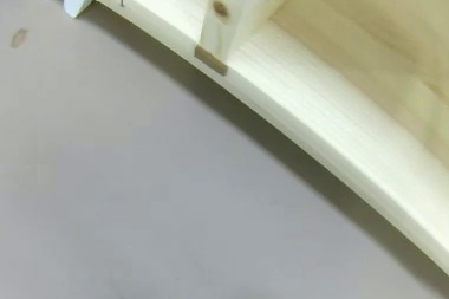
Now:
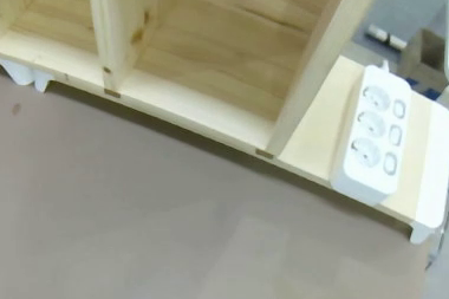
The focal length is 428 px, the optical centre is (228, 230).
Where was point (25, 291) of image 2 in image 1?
out of view
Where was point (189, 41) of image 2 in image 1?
[381, 7]
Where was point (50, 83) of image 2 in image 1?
[89, 4]
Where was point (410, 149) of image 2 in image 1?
out of view
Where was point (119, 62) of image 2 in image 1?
[256, 0]
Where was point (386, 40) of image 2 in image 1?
out of view
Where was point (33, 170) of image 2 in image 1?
[18, 167]
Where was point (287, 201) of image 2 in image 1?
out of view
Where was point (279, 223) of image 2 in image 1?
out of view
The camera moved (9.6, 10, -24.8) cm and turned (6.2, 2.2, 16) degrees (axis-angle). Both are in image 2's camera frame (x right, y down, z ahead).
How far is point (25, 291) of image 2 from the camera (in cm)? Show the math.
Same point in image 1: out of view, so can't triangulate
Depth by eye ≈ 45.3 cm
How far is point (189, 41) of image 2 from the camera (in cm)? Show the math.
Same point in image 1: (381, 7)
Lens distortion: too large to triangulate
Depth by eye ≈ 49.7 cm
